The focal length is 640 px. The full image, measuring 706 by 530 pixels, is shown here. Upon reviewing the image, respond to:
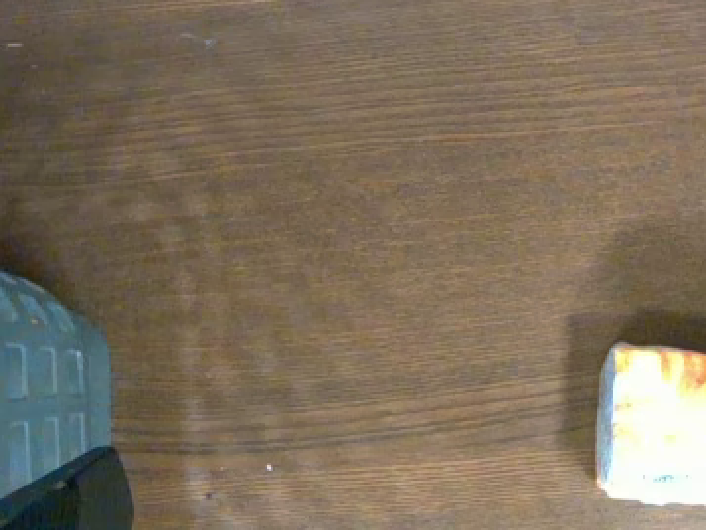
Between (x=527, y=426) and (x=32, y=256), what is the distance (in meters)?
0.307

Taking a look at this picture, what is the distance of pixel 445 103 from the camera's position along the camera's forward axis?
14.88 inches

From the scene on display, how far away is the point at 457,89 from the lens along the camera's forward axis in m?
0.378

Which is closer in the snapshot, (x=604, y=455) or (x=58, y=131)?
(x=604, y=455)

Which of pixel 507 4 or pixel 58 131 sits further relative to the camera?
pixel 58 131

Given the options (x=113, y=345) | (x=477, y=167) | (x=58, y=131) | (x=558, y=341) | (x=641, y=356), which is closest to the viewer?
(x=641, y=356)

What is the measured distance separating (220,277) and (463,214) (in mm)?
146

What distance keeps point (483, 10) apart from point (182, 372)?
0.278 metres

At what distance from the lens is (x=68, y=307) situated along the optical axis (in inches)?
15.97

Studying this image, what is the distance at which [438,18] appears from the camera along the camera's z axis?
0.387 meters

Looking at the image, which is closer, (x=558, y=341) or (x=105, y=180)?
(x=558, y=341)

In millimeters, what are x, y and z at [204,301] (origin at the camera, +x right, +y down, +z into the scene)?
(-83, 21, 390)

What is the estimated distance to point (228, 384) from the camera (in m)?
0.379

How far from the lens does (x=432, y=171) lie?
374mm

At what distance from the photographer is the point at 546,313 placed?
0.347 metres

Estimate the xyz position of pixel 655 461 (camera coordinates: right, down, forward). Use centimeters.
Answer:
(14.8, 9.7, 29.5)

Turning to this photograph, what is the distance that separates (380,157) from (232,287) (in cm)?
11.5

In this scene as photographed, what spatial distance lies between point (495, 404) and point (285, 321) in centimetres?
12.7

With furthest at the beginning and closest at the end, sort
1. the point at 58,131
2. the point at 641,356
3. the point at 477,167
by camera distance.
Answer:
the point at 58,131 > the point at 477,167 > the point at 641,356

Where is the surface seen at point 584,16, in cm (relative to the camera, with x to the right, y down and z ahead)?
(14.0, -15.0, 36.8)

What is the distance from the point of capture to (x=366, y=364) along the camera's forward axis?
364 millimetres

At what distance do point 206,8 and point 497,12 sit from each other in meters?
0.183

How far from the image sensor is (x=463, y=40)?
0.382 m
